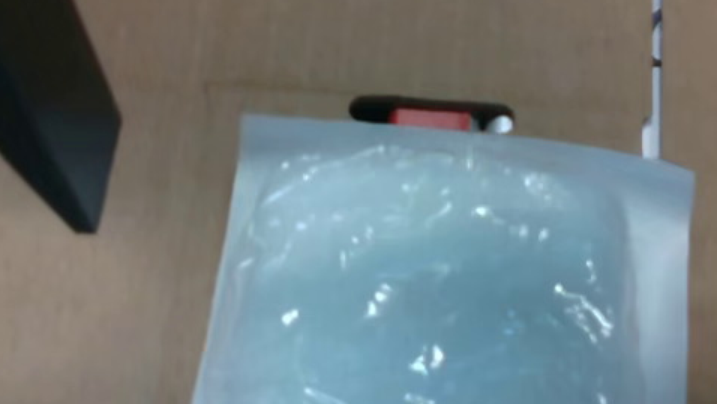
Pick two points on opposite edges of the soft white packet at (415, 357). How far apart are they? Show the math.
Physical size ~ 7.1 cm
Edge pixels: (206, 354), (686, 361)
Size in the image = sqrt((686 - 206)**2 + (361 - 354)**2) = 480 px
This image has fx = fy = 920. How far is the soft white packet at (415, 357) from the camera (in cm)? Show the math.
Distance = focal length * physical size / size in the image = 920 * 7.1 / 480 = 13.6 cm
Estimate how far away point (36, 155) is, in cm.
10.0
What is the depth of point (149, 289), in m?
0.14
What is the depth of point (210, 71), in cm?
15.9
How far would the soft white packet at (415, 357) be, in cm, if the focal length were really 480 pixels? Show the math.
Distance = focal length * physical size / size in the image = 480 * 7.1 / 480 = 7.1 cm
